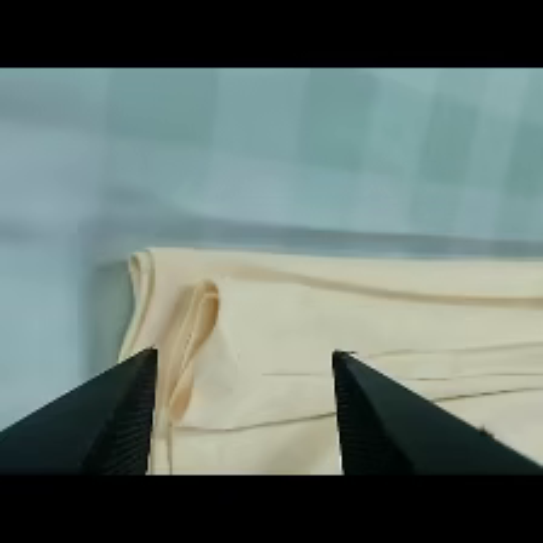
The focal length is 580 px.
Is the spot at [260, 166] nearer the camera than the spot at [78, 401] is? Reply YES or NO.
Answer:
NO
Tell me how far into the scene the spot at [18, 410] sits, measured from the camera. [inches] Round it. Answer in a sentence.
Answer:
Measured from the camera, the spot at [18, 410] is 7 in away.
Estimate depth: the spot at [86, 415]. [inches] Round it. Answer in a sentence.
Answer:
The spot at [86, 415] has a depth from the camera of 3 in.
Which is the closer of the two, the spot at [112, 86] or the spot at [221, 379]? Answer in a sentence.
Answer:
Of the spot at [112, 86] and the spot at [221, 379], the one in front from the camera's view is the spot at [112, 86].
